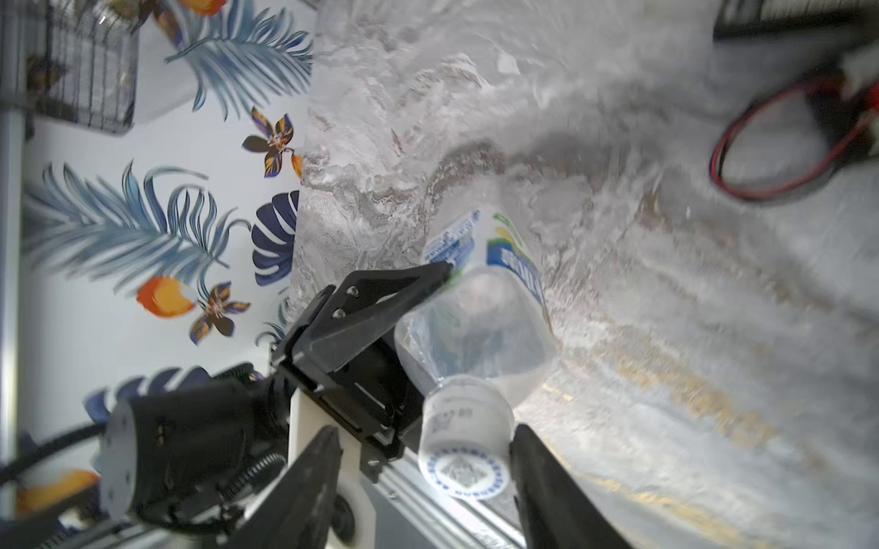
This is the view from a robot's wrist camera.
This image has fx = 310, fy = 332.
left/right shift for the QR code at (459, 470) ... right 1.0 centimetres
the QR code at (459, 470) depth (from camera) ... 9.6 centimetres
